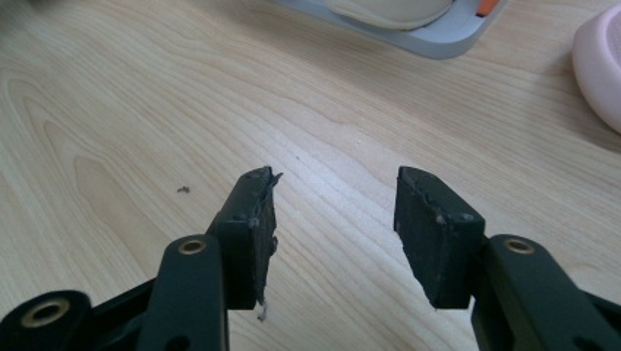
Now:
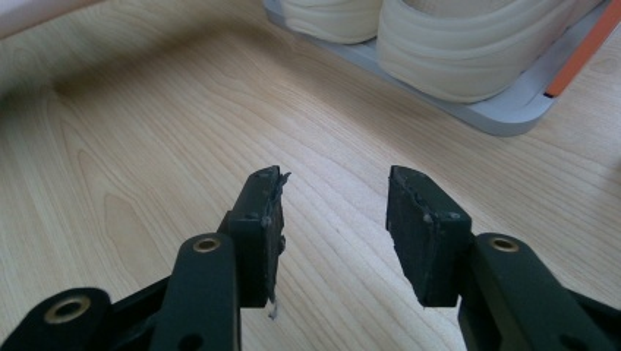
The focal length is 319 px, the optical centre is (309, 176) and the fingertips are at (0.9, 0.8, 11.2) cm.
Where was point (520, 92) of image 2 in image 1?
[455, 16]
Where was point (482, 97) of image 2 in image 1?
[422, 22]
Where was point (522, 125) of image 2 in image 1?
[461, 43]
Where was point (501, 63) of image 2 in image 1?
out of view
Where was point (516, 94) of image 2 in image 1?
[452, 18]
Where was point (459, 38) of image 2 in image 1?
out of view
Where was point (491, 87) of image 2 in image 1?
[431, 9]
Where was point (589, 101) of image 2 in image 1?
[519, 20]
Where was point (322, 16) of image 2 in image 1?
out of view
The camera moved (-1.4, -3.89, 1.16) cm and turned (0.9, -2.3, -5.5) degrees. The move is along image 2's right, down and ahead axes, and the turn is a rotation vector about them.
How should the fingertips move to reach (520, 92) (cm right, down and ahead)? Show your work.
Same point in image 1: (455, 16)
Lens distortion: small
With the camera's turn undone = (455, 16) rotated by (-0.9, 2.3, 5.5) degrees = (484, 35)
Shift in y = 35 - 92 = -57 px
Pixels from centre = 35 - 176 = -141 px
Depth = (focal length · move down - pixels from centre · move ahead) / shift = (319 · (-3.89) - (-141) · 1.16) / (-57) = (-1240.91 - (-163.56)) / (-57) = -1077.35 / (-57) = 18.9 cm
Right of the camera ≈ 12.7 cm
Down from the camera ≈ -5.0 cm
Offset = (right, down, depth) - fingertips = (12.7, -5.0, 18.9) - (0.9, 0.8, 11.2) = (11.8, -5.8, 7.7) cm
Between the fingers? no
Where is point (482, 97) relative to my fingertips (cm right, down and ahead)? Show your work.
Same point in image 1: (422, 22)
Lens distortion: small
With the camera's turn undone = (422, 22) rotated by (-0.9, 2.3, 5.5) degrees = (450, 38)
Shift in y = 38 - 97 = -59 px
Pixels from centre = 38 - 176 = -138 px
Depth = (focal length · move down - pixels from centre · move ahead) / shift = (319 · (-3.89) - (-138) · 1.16) / (-59) = (-1240.91 - (-160.08)) / (-59) = -1080.83 / (-59) = 18.3 cm
Right of the camera = (x - centre x) · depth / focal length = (482 - 309) · 18.3 / 319 = 9.9 cm
Down from the camera = (y - centre y) · depth / focal length = (97 - 176) · 18.3 / 319 = -4.5 cm
Offset = (right, down, depth) - fingertips = (9.9, -4.5, 18.3) - (0.9, 0.8, 11.2) = (9.0, -5.3, 7.1) cm
Between the fingers? no
